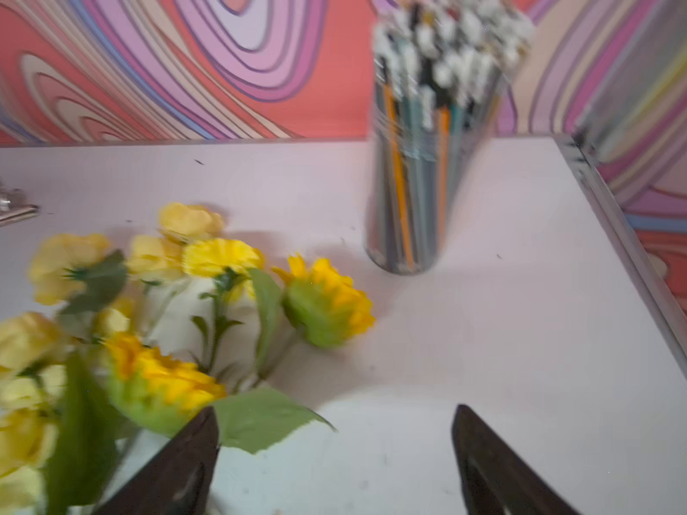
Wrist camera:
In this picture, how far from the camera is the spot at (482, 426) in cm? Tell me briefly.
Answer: The spot at (482, 426) appears at a camera distance of 8.6 centimeters.
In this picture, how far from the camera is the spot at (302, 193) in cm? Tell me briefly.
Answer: The spot at (302, 193) appears at a camera distance of 35.2 centimeters.
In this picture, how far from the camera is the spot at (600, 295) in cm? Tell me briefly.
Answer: The spot at (600, 295) appears at a camera distance of 27.8 centimeters.
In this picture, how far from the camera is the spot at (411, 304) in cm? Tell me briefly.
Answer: The spot at (411, 304) appears at a camera distance of 27.5 centimeters.
